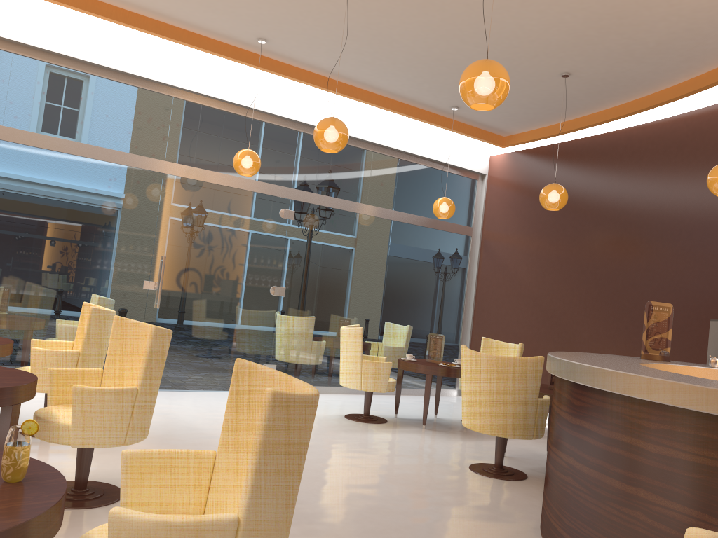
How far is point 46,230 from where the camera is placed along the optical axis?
21.4 feet

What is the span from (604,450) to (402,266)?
6.25m

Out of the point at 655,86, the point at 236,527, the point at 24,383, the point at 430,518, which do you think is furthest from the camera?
the point at 655,86

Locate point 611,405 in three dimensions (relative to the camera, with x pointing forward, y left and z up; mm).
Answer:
(2847, -1157, -628)

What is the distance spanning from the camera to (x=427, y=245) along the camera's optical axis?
9.28 metres

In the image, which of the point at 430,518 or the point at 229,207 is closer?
the point at 430,518

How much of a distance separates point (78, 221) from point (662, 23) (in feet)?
19.8

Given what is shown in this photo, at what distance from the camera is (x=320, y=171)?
27.1 feet

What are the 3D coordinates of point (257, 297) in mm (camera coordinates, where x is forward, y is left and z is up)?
(7811, 1273, -357)

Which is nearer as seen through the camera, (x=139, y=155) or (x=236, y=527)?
(x=236, y=527)

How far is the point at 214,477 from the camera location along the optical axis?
7.31 feet

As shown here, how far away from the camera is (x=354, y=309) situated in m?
8.60

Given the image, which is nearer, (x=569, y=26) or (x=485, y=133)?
(x=569, y=26)

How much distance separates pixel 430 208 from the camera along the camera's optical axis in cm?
929

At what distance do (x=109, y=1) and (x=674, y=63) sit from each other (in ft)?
18.7

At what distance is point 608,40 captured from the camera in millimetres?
5880

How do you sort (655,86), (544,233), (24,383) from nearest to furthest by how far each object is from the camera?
(24,383)
(655,86)
(544,233)

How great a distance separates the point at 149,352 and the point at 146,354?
0.03 meters

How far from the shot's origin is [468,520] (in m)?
3.88

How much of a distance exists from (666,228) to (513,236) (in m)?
2.47

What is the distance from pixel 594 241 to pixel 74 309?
624cm

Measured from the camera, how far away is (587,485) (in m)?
2.94

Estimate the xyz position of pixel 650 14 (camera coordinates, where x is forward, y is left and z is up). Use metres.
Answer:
(5.32, -2.49, 2.18)
